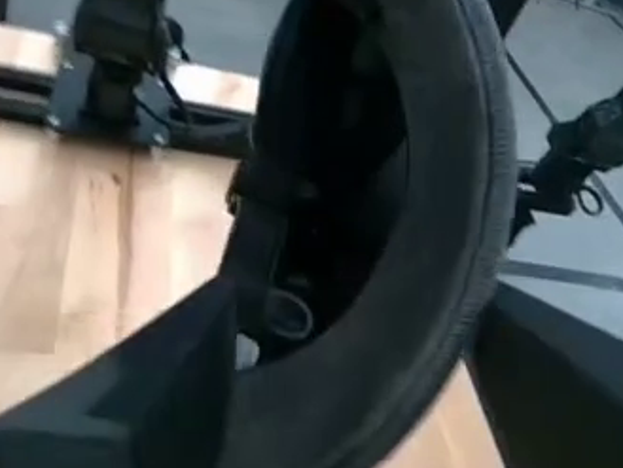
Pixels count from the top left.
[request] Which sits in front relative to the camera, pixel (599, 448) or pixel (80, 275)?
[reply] Pixel (599, 448) is the nearer one.
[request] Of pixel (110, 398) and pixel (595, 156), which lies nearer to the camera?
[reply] Pixel (110, 398).
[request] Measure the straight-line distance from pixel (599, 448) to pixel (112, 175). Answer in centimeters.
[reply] The distance is about 61.3 cm.
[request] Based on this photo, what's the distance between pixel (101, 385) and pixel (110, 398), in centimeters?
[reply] Approximately 0.3 cm.
